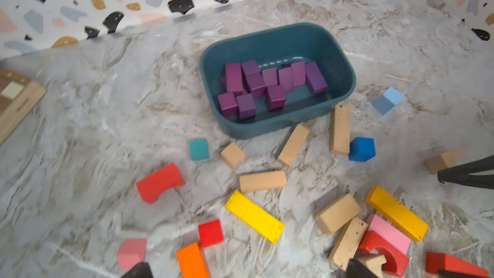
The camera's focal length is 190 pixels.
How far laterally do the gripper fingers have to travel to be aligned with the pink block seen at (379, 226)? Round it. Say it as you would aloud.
right twenty centimetres
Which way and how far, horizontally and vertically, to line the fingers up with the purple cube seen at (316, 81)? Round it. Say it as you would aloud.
right thirteen centimetres, up four centimetres
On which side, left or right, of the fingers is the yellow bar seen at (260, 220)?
right
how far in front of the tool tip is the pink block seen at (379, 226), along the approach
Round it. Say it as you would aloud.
sixteen centimetres
